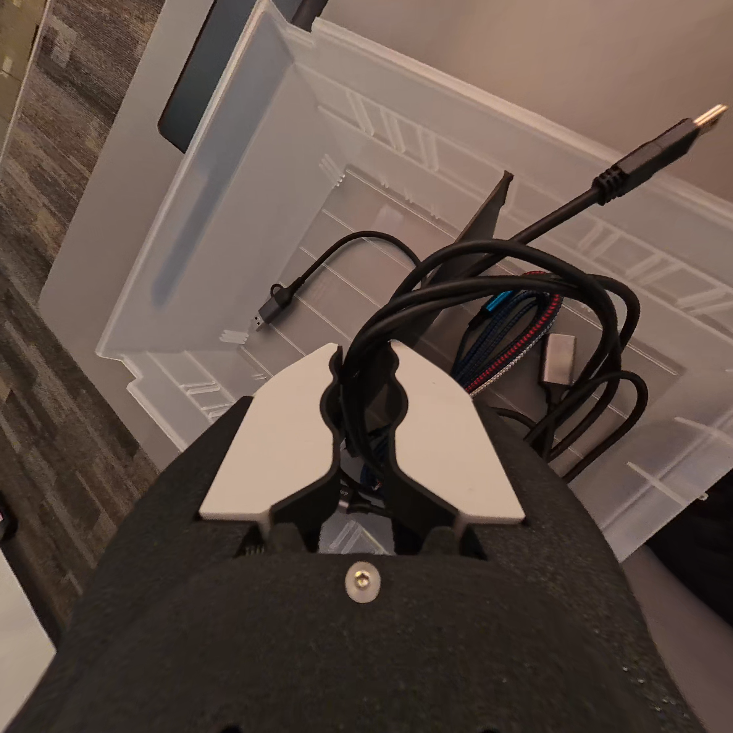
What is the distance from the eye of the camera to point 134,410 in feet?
1.080

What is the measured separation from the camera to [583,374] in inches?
6.48

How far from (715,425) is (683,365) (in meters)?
0.052

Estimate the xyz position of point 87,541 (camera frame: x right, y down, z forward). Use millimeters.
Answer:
(-1430, 895, 1575)

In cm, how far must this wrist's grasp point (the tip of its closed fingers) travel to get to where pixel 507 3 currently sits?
25.3

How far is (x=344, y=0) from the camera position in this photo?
23.9 centimetres

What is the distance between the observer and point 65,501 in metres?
1.630

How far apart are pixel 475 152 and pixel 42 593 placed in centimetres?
282.7

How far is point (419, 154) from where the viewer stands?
16.6 centimetres

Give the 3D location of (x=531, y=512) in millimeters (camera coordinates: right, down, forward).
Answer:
(34, 30, 64)

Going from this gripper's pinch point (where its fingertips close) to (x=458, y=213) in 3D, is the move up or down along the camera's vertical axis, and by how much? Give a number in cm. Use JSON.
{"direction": "up", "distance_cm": 8.8}

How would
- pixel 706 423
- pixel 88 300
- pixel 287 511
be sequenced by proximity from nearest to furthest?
pixel 287 511
pixel 706 423
pixel 88 300

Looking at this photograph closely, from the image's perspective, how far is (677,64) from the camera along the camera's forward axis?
0.565ft

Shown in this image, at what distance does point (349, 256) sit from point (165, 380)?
0.515 ft

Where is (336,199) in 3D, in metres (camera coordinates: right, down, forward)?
(-0.023, -0.133, 0.244)

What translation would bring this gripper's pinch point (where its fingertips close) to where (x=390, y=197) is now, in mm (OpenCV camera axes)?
(19, -118, 85)

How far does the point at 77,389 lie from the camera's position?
156.1cm

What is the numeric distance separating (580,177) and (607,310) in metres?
0.050

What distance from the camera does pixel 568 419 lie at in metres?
0.194

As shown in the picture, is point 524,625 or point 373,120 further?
point 373,120

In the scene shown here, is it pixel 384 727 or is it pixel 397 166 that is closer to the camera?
pixel 384 727

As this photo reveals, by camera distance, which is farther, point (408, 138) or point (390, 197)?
point (390, 197)

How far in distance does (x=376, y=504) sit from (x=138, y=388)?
163 millimetres

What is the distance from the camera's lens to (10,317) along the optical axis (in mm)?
1766

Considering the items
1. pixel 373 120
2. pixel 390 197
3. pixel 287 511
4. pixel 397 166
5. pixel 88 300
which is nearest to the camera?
pixel 287 511

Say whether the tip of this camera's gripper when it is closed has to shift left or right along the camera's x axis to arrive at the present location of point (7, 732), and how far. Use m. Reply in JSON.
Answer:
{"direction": "left", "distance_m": 0.045}

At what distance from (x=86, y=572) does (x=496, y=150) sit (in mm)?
2392
